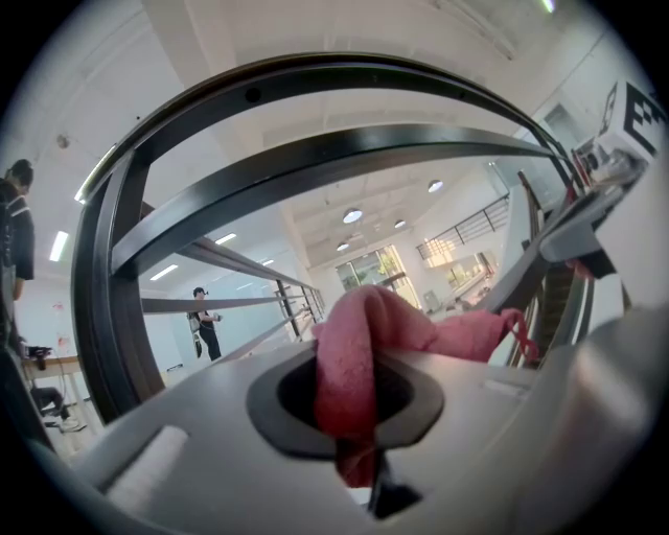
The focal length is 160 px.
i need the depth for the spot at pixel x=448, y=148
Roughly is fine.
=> approx. 131 mm
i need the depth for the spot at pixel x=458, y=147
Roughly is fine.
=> approx. 134 mm
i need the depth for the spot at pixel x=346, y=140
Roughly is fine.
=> approx. 104 mm
